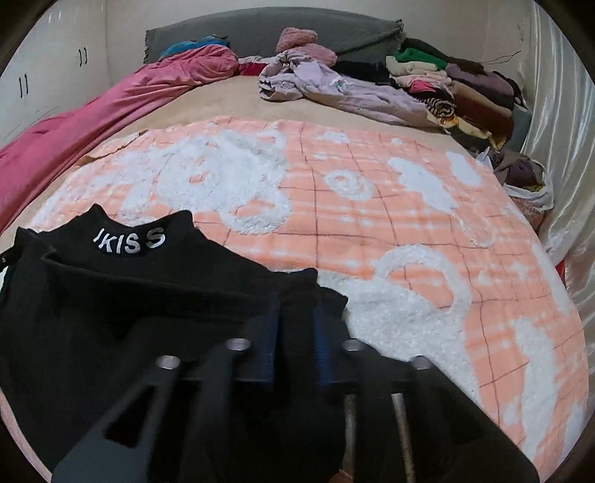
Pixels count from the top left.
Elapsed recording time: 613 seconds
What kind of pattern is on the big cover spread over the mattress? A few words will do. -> Thin grid lines with white shapes
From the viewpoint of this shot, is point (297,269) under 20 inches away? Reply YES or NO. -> YES
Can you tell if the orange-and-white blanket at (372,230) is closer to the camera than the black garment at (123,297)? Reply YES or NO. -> NO
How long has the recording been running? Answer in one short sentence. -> The recording has been running for 613 seconds.
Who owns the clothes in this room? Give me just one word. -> Unknown
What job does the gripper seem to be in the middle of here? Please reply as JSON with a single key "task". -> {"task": "handling or folding clothes on a bed"}
